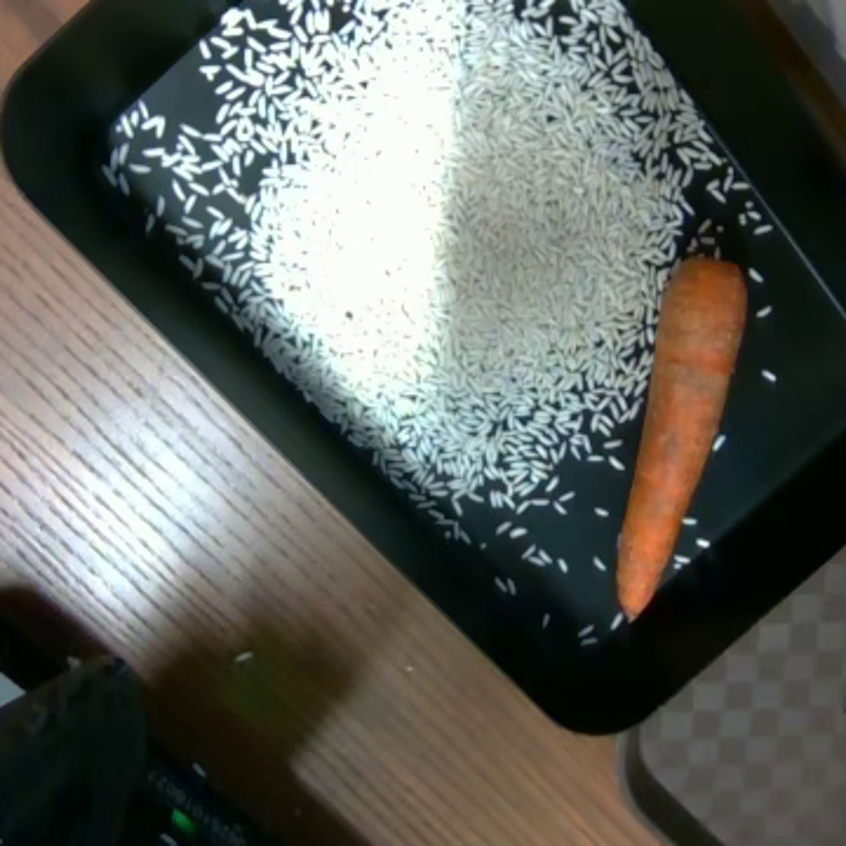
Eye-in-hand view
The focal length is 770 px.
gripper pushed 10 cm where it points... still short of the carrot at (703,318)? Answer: Yes.
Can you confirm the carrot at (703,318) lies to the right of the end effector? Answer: Yes.
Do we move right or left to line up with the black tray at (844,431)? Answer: The black tray at (844,431)? right.
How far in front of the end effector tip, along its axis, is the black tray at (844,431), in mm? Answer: Around 190 mm forward.
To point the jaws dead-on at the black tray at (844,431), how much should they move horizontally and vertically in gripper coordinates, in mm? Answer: Move 135 mm right and 58 mm down.
